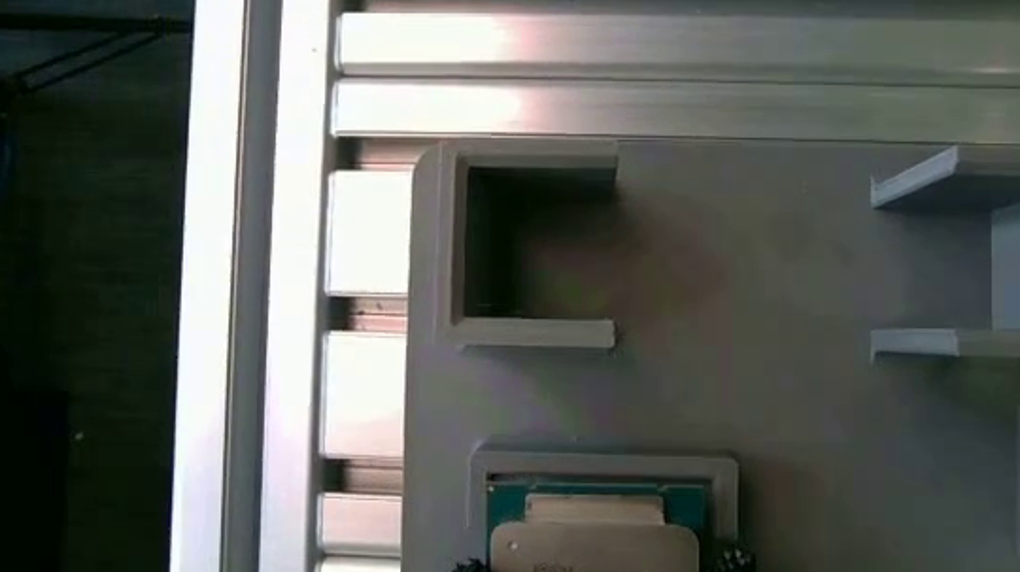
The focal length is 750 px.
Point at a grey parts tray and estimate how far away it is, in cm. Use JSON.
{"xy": [743, 265], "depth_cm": 17.3}
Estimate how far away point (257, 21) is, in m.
0.19
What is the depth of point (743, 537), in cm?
17.1
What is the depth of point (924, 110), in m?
0.18
